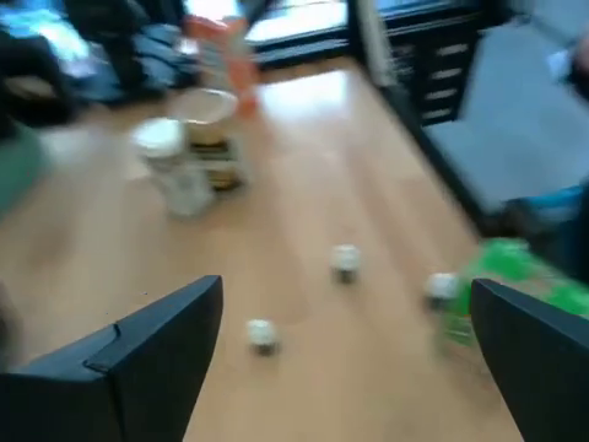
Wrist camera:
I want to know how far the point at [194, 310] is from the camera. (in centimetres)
8.7
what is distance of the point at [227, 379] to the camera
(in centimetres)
33.8
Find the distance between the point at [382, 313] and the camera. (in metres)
0.364
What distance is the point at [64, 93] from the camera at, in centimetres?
26.0
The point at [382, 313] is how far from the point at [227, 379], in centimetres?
14.9
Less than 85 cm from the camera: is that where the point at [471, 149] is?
no
